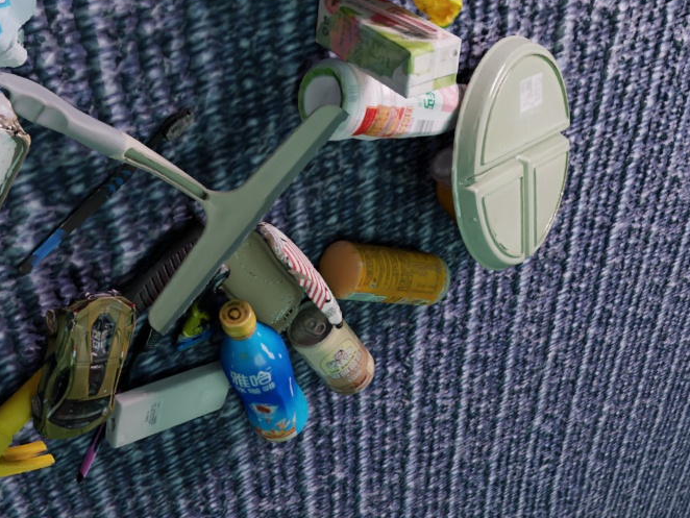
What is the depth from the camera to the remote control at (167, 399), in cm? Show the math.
Edges: (107, 425), (228, 381)
Physical span parallel to the image plane: about 12.4 cm
Span in the image = sqrt((228 - 107)^2 + (425 - 381)^2) = 129 px
Focal length: about 960 px
Depth = focal length * physical span / span in the image = 960 * 12.4 / 129 = 92.3 cm
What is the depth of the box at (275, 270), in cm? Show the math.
Edges: (242, 243), (340, 324)
Physical span parallel to the image plane: about 11.8 cm
Span in the image = sqrt((340 - 242)^2 + (324 - 243)^2) = 127 px
Depth = focal length * physical span / span in the image = 960 * 11.8 / 127 = 89.2 cm
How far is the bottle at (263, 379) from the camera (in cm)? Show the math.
Edges: (226, 302), (294, 438)
Physical span parallel to the image plane: about 14.7 cm
Span in the image = sqrt((294 - 226)^2 + (438 - 302)^2) = 152 px
Depth = focal length * physical span / span in the image = 960 * 14.7 / 152 = 92.8 cm
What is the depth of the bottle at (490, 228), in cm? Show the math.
Edges: (502, 163), (502, 268)
Physical span parallel to the image plane: about 11.0 cm
Span in the image = 268 - 163 = 105 px
Depth = focal length * physical span / span in the image = 960 * 11.0 / 105 = 100.6 cm
